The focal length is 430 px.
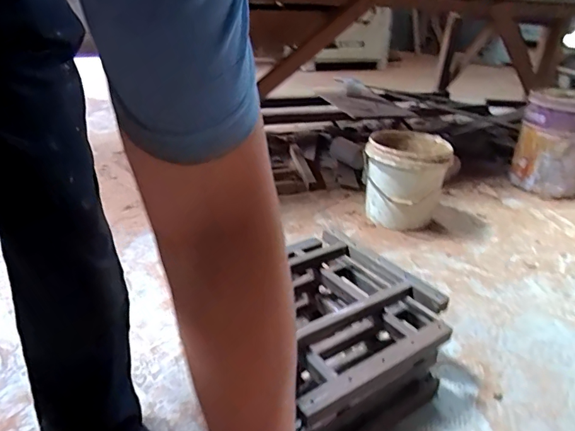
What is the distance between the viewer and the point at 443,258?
1273 millimetres

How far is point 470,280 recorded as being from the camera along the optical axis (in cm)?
117.4

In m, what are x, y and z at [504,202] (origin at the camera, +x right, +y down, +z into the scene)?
(0.832, -0.050, 1.650)

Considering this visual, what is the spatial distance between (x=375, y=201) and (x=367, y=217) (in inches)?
3.53

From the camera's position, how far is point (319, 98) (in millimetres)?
2223

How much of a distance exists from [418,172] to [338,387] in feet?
2.674

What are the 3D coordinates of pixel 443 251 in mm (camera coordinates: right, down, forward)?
(470, 107, 1298)

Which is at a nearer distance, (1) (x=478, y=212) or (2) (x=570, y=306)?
(2) (x=570, y=306)

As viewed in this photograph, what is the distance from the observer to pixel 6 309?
1010 millimetres

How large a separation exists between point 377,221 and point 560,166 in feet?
2.514

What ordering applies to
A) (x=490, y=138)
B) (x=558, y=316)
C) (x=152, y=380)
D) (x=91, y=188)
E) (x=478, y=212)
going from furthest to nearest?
(x=490, y=138)
(x=478, y=212)
(x=558, y=316)
(x=152, y=380)
(x=91, y=188)

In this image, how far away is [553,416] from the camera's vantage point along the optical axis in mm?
780

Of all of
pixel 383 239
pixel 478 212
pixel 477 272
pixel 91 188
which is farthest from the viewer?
pixel 478 212

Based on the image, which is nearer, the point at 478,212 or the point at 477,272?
the point at 477,272

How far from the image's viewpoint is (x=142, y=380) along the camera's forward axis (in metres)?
0.819

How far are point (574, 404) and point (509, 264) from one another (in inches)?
20.19

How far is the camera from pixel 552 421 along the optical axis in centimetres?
76.8

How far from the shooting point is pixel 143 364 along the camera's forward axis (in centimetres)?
85.2

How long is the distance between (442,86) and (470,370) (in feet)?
6.614

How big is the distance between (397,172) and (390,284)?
1.763 feet

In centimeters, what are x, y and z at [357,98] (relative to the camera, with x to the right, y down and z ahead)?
(34.3, -56.9, 210.5)

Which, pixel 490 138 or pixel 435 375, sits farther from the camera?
pixel 490 138

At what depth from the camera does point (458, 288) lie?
1.127 metres
